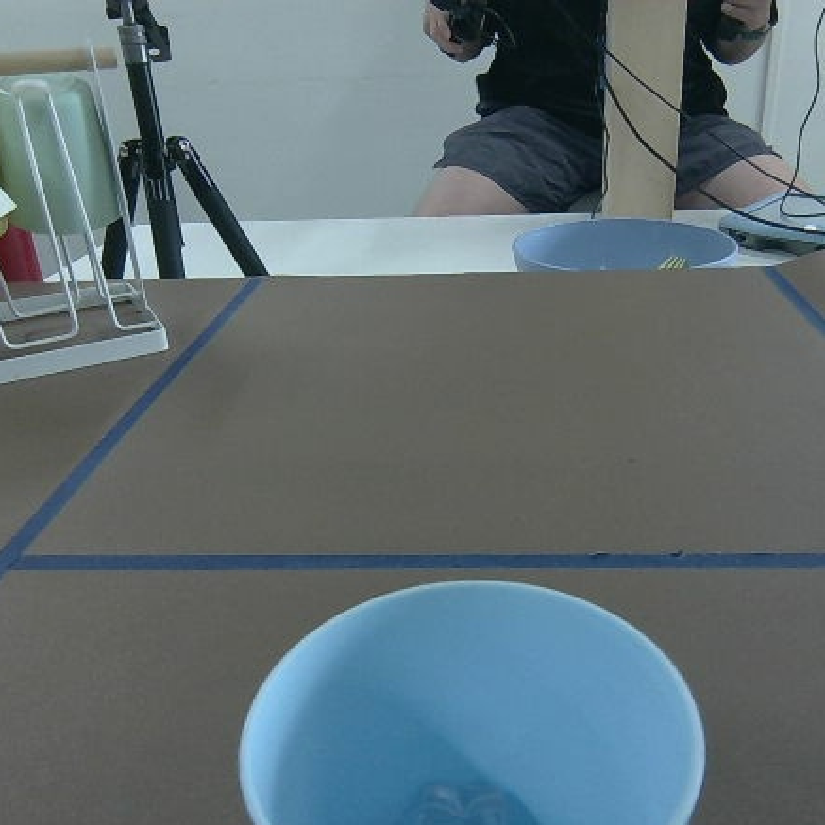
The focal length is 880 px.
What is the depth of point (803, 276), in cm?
64.8
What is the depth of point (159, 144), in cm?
81.6
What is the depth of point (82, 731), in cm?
26.7
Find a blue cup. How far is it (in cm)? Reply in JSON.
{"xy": [508, 684], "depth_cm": 18.8}
